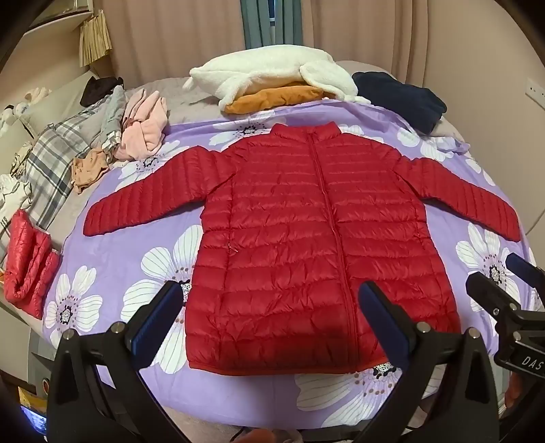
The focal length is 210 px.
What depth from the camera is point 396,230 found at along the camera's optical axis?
312mm

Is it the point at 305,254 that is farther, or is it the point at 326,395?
the point at 305,254

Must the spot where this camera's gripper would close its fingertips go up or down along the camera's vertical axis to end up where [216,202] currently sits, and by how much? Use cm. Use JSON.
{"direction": "up", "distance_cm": 7.3}

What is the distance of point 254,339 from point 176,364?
0.422 feet

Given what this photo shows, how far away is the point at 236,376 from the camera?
21.1 centimetres

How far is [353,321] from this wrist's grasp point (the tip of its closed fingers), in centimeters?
14.0

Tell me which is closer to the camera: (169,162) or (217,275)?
(217,275)

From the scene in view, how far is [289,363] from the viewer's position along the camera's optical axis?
196 millimetres

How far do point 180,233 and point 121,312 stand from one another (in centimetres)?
19.1

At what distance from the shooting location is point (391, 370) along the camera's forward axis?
0.191 m

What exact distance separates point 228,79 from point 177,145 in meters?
0.266

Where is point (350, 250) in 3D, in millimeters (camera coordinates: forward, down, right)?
(285, 40, 111)

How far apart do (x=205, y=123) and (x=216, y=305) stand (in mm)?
575

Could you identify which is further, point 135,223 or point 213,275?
point 135,223

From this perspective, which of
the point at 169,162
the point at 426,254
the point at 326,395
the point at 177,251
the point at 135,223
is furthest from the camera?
the point at 169,162

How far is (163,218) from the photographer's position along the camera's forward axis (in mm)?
403

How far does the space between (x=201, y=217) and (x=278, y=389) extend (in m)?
0.303

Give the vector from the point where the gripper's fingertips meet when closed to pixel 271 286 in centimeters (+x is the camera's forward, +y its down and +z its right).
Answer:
(13.8, 5.0, -0.2)

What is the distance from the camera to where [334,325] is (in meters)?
0.208

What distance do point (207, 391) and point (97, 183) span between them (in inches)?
29.31

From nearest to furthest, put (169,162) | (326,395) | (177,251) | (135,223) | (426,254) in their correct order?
(326,395), (426,254), (177,251), (135,223), (169,162)

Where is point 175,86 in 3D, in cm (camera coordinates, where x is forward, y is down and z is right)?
(83.6, -71.1, -50.9)

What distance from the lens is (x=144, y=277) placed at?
1.021 ft

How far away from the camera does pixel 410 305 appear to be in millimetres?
224

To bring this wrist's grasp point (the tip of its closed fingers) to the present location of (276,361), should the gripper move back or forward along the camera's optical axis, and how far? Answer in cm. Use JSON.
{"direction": "forward", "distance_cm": 6.9}

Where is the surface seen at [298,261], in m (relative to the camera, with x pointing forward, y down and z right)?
(0.285, 0.053, 0.035)

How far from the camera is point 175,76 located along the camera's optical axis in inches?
40.57
